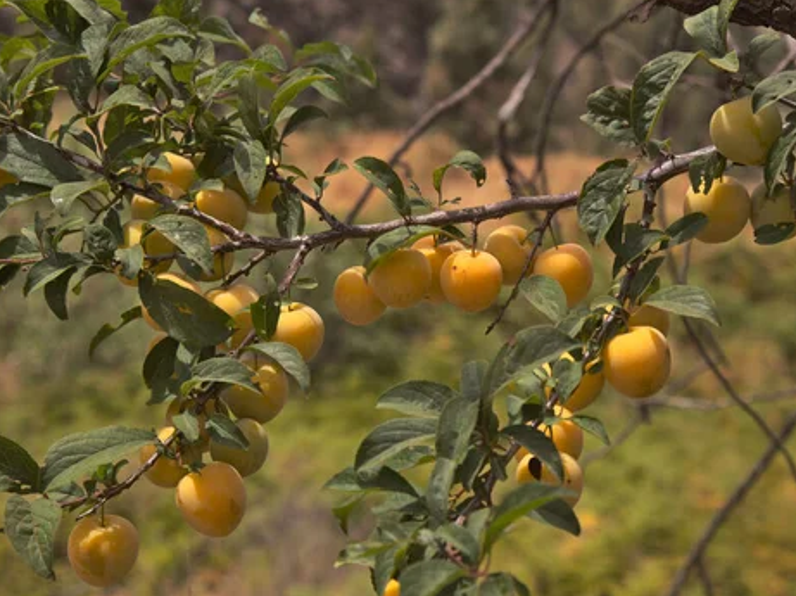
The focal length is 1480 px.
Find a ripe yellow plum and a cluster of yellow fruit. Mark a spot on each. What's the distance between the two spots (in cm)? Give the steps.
Ripe yellow plum: pixel (745, 132), depth ≈ 57.1 cm
Cluster of yellow fruit: pixel (458, 275), depth ≈ 61.8 cm
Offset in the image plane ≈ 12.4 cm
Depth offset = 61.8 - 57.1 = 4.7 cm
Distance = sqrt(offset in the image plane^2 + depth offset^2) = sqrt(12.4^2 + 4.7^2) = 13.3 cm
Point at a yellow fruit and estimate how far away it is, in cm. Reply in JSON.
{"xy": [213, 500], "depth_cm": 57.6}
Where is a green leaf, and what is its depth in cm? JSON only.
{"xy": [88, 453], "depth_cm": 55.5}
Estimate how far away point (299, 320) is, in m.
0.621
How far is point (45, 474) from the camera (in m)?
0.550
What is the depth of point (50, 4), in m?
0.633
